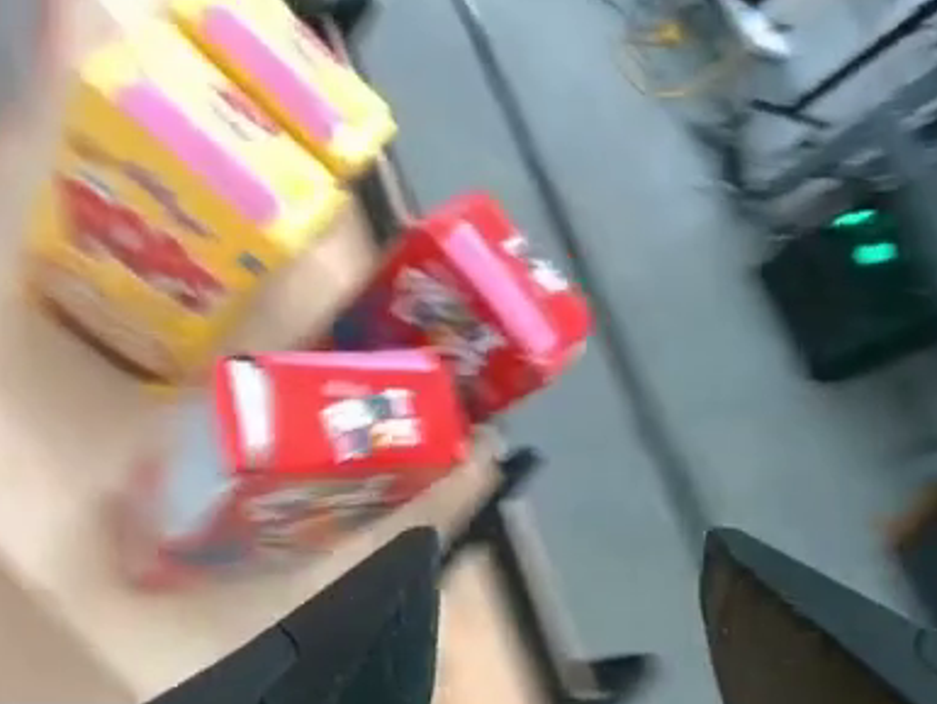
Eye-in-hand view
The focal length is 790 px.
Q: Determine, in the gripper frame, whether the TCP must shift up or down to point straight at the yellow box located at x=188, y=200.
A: Up.
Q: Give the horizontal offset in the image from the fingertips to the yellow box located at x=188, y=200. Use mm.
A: Left: 102 millimeters.
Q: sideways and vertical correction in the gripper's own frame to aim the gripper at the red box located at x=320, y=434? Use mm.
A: Left: 61 millimeters; down: 25 millimeters.
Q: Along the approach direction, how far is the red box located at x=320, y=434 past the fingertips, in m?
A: 0.113 meters.
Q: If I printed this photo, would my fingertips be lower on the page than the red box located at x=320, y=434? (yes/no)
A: Yes.
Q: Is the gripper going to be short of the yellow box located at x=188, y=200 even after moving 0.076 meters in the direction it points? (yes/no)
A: Yes.
